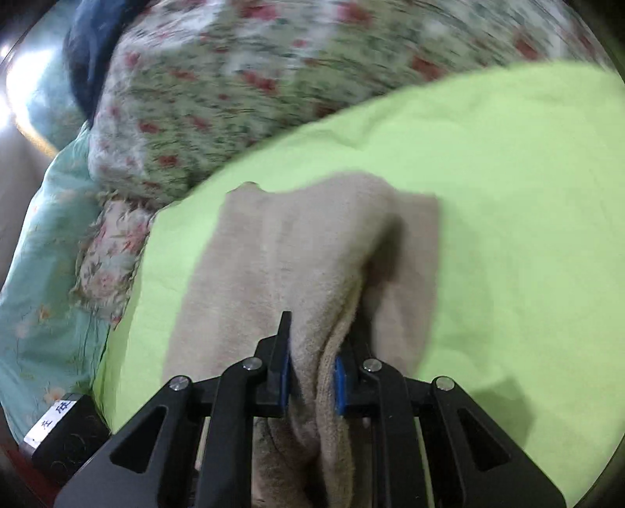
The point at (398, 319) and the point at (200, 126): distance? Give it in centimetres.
38.5 cm

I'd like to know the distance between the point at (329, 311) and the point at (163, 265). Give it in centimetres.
46.4 cm

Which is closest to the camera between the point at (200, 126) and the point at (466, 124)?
the point at (466, 124)

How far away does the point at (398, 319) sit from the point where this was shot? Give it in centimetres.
12.4 cm

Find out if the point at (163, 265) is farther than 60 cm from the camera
no

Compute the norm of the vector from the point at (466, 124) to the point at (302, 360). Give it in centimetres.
21.6 cm

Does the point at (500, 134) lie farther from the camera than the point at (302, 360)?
yes

